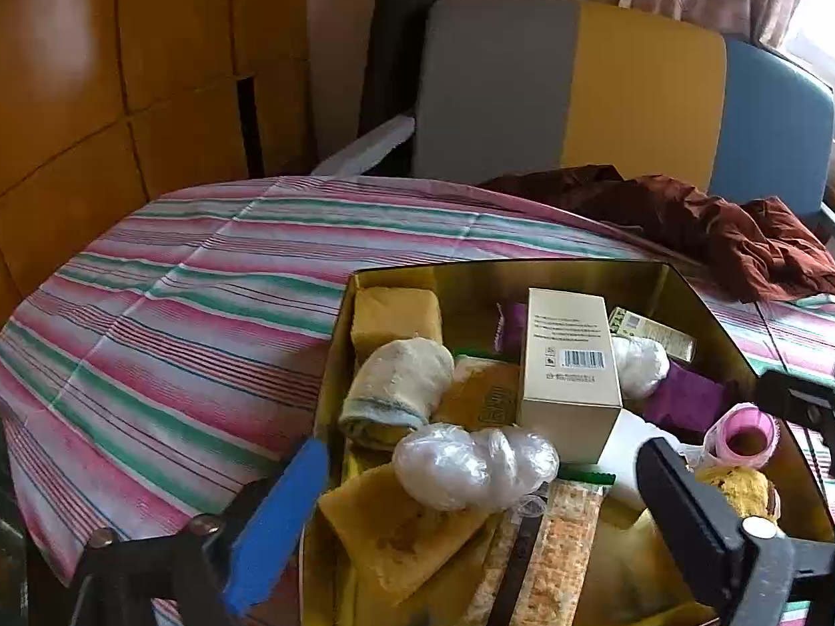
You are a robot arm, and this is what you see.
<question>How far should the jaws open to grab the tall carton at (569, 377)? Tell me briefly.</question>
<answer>About 5.1 cm.</answer>
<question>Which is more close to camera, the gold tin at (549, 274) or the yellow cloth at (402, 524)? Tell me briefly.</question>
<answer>the yellow cloth</answer>
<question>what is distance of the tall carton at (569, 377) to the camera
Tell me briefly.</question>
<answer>Roughly 20.5 cm from the viewpoint.</answer>
